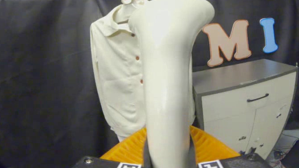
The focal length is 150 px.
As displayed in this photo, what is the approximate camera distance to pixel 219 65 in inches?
34.91

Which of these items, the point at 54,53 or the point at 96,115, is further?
the point at 96,115

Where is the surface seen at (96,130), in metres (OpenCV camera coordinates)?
(-0.317, 0.316, 0.774)

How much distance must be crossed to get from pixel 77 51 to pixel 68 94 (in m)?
0.268

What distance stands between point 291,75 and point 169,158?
0.738 m

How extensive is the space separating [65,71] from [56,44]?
0.172 meters

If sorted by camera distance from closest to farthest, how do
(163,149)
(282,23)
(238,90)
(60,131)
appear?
(163,149) → (238,90) → (60,131) → (282,23)

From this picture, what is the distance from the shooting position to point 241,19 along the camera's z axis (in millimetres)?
746

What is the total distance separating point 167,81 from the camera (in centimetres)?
9.7

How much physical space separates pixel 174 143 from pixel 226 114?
21.33 inches

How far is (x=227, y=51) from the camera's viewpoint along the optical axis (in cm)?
84.1

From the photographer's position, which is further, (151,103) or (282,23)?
(282,23)

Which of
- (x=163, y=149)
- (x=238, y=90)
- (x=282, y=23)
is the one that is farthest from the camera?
(x=282, y=23)

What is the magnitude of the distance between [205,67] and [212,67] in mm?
52

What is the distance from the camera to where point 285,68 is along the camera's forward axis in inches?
18.27

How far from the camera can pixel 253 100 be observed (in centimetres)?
49.2

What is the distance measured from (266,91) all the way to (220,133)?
30.0 centimetres

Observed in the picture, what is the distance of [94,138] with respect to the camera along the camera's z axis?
755 mm

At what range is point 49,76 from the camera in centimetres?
58.7

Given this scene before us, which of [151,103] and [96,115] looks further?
[96,115]

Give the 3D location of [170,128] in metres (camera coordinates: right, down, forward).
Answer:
(0.014, 0.035, 0.096)

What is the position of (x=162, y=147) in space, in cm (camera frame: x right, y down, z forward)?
(0.7, 5.3, 9.6)

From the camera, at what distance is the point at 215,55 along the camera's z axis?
861mm
